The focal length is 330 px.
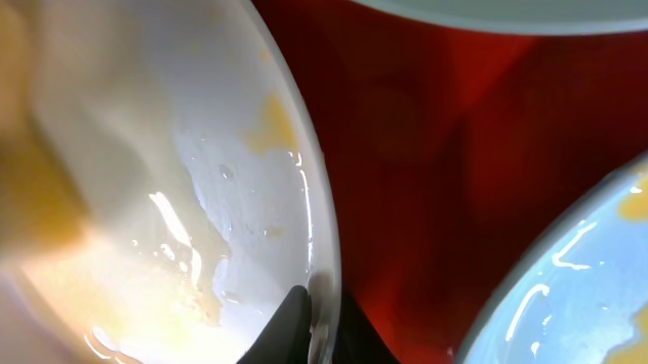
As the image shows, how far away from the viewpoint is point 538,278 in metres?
0.07

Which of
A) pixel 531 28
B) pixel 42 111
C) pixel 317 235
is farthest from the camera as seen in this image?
pixel 42 111

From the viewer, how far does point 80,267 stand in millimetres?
130

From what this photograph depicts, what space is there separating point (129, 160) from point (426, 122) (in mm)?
93

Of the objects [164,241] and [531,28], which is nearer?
[531,28]

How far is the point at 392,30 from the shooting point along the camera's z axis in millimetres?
75

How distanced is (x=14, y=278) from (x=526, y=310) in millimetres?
196

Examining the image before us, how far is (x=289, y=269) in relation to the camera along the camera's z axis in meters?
0.10

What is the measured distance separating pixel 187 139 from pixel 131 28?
0.04 m

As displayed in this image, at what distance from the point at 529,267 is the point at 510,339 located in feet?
0.06

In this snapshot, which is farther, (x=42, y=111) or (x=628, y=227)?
(x=42, y=111)

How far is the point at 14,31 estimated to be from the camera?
0.11 m

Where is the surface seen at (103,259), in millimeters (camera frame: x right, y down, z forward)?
(-84, 30, 124)

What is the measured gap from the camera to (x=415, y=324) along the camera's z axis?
0.301 ft

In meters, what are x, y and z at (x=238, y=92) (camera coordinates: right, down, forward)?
(-0.023, -0.024, 0.089)

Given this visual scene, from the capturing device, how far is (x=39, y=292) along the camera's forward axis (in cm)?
14.2

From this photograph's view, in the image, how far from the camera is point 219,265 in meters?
0.10

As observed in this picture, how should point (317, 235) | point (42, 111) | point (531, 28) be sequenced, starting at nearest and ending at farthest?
point (531, 28) < point (317, 235) < point (42, 111)

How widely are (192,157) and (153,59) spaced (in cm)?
3.0

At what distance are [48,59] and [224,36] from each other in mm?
69

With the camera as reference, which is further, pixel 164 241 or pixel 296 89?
pixel 164 241

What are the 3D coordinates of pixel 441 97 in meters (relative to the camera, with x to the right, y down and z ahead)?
(0.027, -0.019, 0.075)

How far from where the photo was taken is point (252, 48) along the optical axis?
3.33 inches
